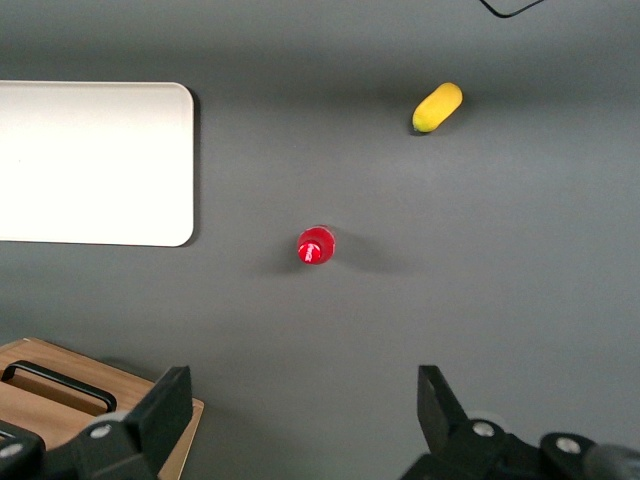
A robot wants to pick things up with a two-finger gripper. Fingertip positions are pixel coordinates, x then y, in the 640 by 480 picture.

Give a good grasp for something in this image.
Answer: [[310, 278], [321, 220]]

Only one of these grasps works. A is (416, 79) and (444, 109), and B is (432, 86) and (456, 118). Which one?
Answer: B

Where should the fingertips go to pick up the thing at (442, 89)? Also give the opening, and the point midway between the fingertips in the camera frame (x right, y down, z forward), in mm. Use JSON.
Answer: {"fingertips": [[422, 95], [448, 125]], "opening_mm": 62, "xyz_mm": [171, -201, 593]}

